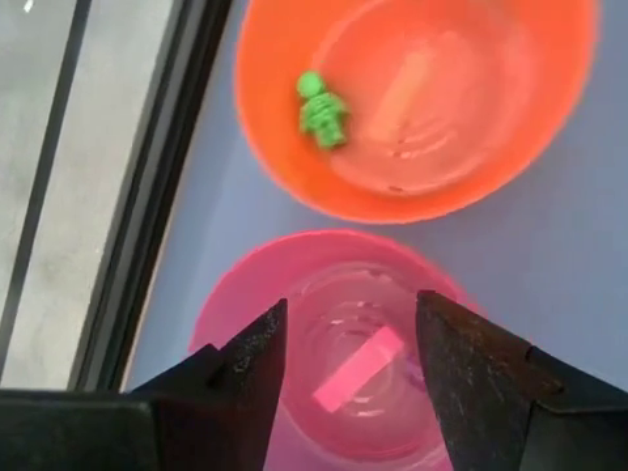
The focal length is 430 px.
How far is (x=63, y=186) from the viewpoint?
1.397 m

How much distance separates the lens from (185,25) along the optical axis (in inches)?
8.21

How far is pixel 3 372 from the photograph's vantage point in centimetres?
147.8

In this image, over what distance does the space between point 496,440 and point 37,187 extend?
5.609 feet

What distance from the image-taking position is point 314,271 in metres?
0.180

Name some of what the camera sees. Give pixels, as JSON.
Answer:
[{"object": "pink bowl", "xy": [272, 295]}]

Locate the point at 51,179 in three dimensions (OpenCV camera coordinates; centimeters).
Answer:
(-89.8, -19.0, 141.9)

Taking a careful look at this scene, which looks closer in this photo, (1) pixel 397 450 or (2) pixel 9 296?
(1) pixel 397 450

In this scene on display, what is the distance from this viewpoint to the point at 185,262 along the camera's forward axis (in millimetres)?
222

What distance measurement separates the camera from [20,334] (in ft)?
4.767

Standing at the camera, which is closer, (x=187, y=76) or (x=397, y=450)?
(x=397, y=450)

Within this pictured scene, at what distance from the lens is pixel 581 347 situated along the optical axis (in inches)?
6.22

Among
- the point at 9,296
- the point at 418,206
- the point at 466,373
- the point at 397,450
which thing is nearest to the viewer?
the point at 466,373

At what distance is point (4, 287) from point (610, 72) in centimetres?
182.9

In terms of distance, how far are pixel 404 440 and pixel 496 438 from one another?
0.120 meters

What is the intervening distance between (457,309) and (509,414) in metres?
0.031

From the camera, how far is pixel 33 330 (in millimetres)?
1429

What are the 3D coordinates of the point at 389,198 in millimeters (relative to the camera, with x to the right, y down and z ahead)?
(30, -15, 172)
